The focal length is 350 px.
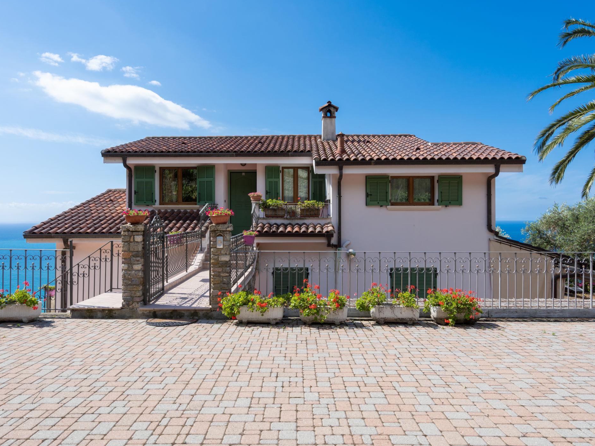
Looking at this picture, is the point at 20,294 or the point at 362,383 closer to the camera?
the point at 362,383

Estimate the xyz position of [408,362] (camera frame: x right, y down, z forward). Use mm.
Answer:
(1822, 2290, 5754)

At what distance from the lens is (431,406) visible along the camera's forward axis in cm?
435

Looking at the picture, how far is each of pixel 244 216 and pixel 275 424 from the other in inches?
493

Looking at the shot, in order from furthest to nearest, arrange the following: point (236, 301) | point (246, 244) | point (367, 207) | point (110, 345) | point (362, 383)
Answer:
1. point (367, 207)
2. point (246, 244)
3. point (236, 301)
4. point (110, 345)
5. point (362, 383)

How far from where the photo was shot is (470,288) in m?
12.2

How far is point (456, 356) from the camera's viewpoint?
6055mm

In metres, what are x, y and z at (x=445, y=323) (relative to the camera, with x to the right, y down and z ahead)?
(3.45, 2.34, 8.13)

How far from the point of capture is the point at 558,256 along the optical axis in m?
14.1

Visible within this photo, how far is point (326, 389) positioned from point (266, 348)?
6.33ft

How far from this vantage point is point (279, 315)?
7955 mm

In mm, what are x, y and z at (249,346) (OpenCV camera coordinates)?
(-880, 2282, 6514)

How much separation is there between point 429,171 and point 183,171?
415 inches

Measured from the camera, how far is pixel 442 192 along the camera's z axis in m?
13.4

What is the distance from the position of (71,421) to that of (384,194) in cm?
1163

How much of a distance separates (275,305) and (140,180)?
10.6m

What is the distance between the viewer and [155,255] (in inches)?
361

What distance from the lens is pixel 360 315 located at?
8.50m

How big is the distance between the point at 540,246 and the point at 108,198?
2736 centimetres

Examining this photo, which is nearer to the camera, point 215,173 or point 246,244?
point 246,244

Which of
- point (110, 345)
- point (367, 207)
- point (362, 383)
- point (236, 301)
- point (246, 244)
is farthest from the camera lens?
point (367, 207)

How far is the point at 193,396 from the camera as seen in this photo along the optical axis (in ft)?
15.0
